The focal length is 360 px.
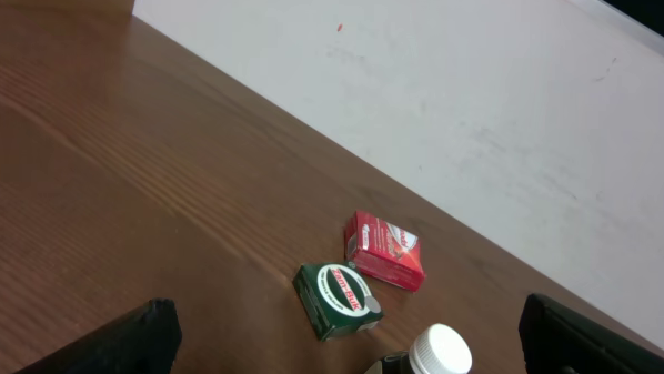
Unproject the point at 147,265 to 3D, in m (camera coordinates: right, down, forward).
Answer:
(-0.142, 0.061, 0.280)

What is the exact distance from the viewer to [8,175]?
0.939 ft

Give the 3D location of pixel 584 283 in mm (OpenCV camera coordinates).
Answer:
(439, 168, 607)

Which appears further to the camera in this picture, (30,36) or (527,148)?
(527,148)

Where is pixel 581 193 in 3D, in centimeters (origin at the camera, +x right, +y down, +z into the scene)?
(39.3, 1.1, 55.2)

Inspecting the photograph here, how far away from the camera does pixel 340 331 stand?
0.30 metres

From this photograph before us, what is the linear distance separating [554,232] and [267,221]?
0.49m

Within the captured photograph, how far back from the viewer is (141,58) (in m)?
0.55

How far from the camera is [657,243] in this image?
54.7 cm

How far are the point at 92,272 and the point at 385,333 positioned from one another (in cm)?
24.7

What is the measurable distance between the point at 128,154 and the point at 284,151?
8.29 inches

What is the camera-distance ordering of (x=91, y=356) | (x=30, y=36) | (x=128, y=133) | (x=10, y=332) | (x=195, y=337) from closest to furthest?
(x=91, y=356)
(x=10, y=332)
(x=195, y=337)
(x=128, y=133)
(x=30, y=36)

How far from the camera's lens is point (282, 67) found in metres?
0.62

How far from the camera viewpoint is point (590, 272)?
1.959 ft

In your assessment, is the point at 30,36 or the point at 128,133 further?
the point at 30,36

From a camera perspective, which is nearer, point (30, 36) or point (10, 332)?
point (10, 332)

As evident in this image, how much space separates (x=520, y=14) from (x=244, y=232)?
466mm

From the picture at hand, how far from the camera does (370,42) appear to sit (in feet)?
1.83

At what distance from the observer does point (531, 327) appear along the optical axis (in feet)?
0.29

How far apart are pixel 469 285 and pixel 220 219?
0.33 m

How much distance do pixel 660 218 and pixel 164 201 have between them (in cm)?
68.8

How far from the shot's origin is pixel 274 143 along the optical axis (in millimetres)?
532

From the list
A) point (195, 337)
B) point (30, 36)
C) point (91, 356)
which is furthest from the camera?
point (30, 36)
